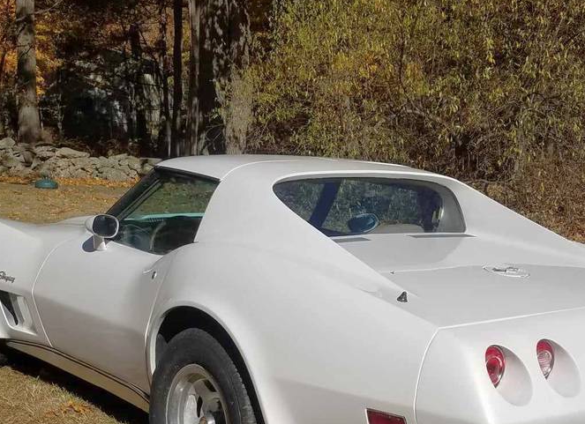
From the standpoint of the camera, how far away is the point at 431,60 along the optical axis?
8326 millimetres

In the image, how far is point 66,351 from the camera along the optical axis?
414 centimetres

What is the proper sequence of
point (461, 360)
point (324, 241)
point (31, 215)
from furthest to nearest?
point (31, 215) > point (324, 241) > point (461, 360)

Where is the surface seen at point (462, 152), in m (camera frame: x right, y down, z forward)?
(1.86, -0.65, 8.82)

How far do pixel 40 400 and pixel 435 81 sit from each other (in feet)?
17.1

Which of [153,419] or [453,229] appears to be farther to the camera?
[453,229]

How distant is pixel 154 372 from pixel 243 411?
60 centimetres

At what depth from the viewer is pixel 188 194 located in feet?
12.8

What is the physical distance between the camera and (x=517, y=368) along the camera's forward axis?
2.53 m

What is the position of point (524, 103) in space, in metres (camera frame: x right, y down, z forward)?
(2.42, -1.13, 8.40)

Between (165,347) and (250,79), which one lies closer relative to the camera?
(165,347)

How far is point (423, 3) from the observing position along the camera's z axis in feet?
26.2

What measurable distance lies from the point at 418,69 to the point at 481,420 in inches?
247

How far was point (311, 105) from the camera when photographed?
8.99 metres

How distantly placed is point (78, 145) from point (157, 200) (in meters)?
28.9

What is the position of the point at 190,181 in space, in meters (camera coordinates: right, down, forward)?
(-0.48, -0.14, 3.89)

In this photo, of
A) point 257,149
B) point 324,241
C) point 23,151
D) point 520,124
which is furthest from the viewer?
point 23,151

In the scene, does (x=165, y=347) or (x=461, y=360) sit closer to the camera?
(x=461, y=360)

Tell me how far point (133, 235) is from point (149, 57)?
36846 mm

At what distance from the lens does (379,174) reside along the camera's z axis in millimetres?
3900

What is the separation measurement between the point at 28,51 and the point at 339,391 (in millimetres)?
21937

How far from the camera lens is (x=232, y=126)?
9876 millimetres

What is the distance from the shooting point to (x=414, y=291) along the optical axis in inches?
112
